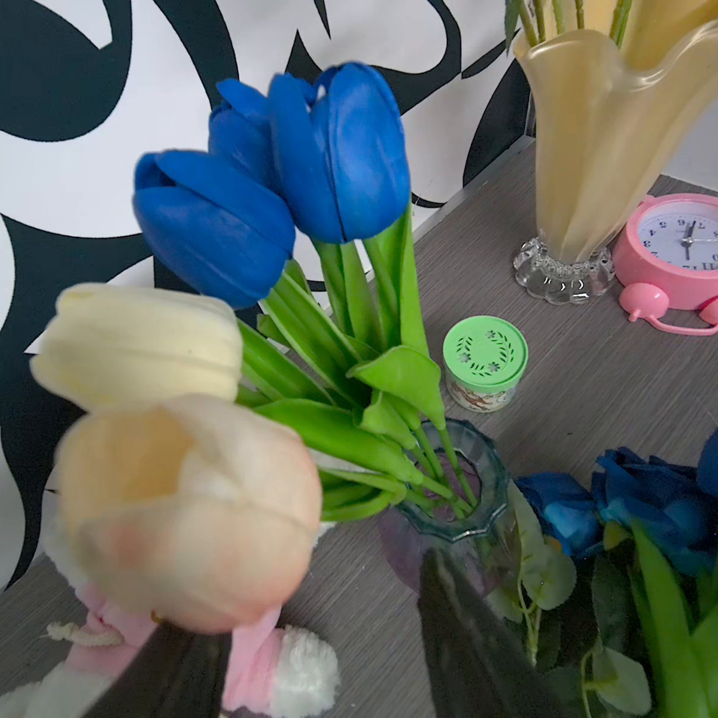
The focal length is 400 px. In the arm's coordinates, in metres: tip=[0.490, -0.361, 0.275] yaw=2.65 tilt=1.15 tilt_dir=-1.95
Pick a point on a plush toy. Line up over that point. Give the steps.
Plush toy: pixel (283, 679)
Spot straight below the gripper: (320, 572)
Error right in the image ≈ -0.076 m
Error up in the image ≈ -0.018 m
Image right, in the arm's axes = (cos(yaw), sin(yaw)) = (cos(2.65), sin(2.65)) = (-0.882, 0.472)
Image up, in the arm's axes = (-sin(yaw), cos(yaw)) = (-0.472, -0.882)
Move = error right * image right + error up * image up = -0.076 * (-0.882, 0.472) + (-0.018) * (-0.472, -0.882) = (0.076, -0.020) m
Goal = tip + move = (0.490, -0.361) + (0.076, -0.020) = (0.566, -0.381) m
Length of the move = sqrt(0.076^2 + (-0.020)^2) = 0.079 m
Lined up before moving (within 0.02 m)? 0.079 >= 0.02, so no
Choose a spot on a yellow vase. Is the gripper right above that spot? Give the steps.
Yellow vase: pixel (622, 100)
Spot straight below the gripper: (320, 572)
Error right in the image ≈ 0.176 m
Error up in the image ≈ 0.238 m
Image right, in the arm's axes = (cos(yaw), sin(yaw)) = (cos(2.65), sin(2.65)) = (-0.882, 0.472)
Image up, in the arm's axes = (-sin(yaw), cos(yaw)) = (-0.472, -0.882)
Move = error right * image right + error up * image up = 0.176 * (-0.882, 0.472) + 0.238 * (-0.472, -0.882) = (-0.268, -0.127) m
Goal = tip + move = (0.490, -0.361) + (-0.268, -0.127) = (0.222, -0.488) m
Length of the move = sqrt((-0.268)^2 + (-0.127)^2) = 0.297 m
Lined up (within 0.02 m)? 0.297 >= 0.02, so no
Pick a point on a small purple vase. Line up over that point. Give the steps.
Small purple vase: pixel (471, 537)
Spot straight below the gripper: (320, 572)
Error right in the image ≈ 0.047 m
Error up in the image ≈ 0.033 m
Image right, in the arm's axes = (cos(yaw), sin(yaw)) = (cos(2.65), sin(2.65)) = (-0.882, 0.472)
Image up, in the arm's axes = (-sin(yaw), cos(yaw)) = (-0.472, -0.882)
Move = error right * image right + error up * image up = 0.047 * (-0.882, 0.472) + 0.033 * (-0.472, -0.882) = (-0.057, -0.007) m
Goal = tip + move = (0.490, -0.361) + (-0.057, -0.007) = (0.433, -0.368) m
Length of the move = sqrt((-0.057)^2 + (-0.007)^2) = 0.057 m
Lined up before moving (within 0.02 m)? 0.057 >= 0.02, so no
